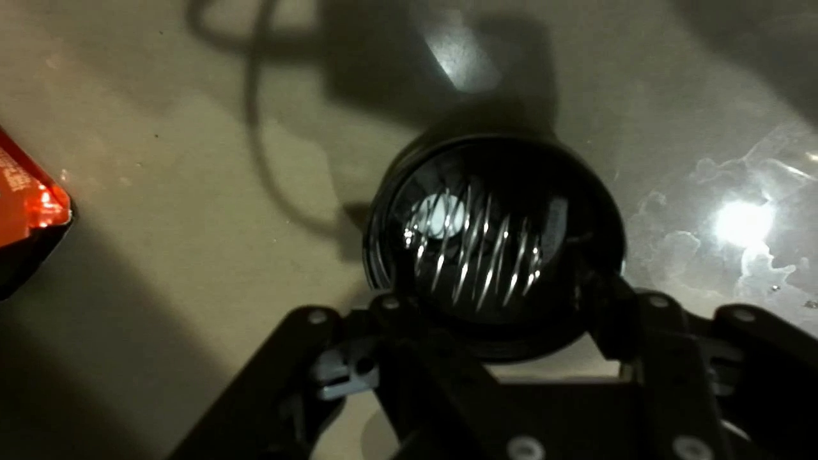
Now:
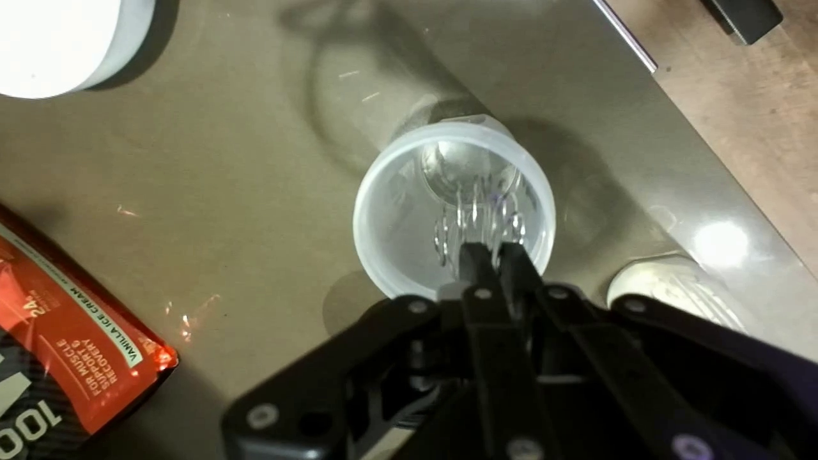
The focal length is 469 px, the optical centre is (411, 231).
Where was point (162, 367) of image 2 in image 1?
[43, 221]
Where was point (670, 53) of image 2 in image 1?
out of view
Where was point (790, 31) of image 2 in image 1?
out of view
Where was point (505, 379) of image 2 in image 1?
on the gripper
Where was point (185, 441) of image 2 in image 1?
[87, 350]
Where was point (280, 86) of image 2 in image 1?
out of view
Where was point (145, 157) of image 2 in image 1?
out of view
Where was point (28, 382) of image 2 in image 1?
out of view
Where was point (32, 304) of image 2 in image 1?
out of view
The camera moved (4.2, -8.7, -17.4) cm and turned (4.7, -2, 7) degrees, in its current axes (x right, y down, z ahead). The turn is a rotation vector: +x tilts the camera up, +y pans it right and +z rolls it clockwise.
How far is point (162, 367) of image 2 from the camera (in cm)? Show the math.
Same point in image 1: (43, 221)
Lens distortion: small
Without the rotation = (43, 221) rotated by (-4.7, 2, -7) degrees = (71, 302)
Disparity in x = 71 - 162 = -91 px
Pixels from centre = 71 - 411 = -340 px
Depth = (focal length * move right - pixels from centre * move ahead) / disparity = (469 * 4.2 - (-340) * (-17.4)) / (-91) = (1969.8 - 5916) / (-91) = -3946.2 / (-91) = 43.4 cm
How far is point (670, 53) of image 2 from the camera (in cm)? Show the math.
Same point in image 1: out of view, so can't triangulate
Depth by eye: about 98.0 cm
